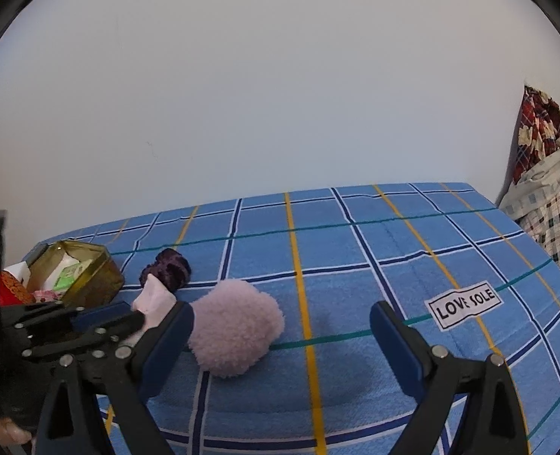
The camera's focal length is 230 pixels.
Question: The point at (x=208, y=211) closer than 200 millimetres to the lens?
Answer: nope

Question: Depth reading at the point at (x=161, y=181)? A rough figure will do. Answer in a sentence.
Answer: Judging by eye, the point at (x=161, y=181) is 369 millimetres from the camera.

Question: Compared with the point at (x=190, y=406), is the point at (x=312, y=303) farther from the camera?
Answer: yep

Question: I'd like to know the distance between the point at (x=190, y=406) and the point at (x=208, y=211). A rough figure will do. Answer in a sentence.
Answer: The point at (x=190, y=406) and the point at (x=208, y=211) sit about 296 millimetres from each other.

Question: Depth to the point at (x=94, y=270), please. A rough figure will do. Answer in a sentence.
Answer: The camera is separated from the point at (x=94, y=270) by 192 millimetres.

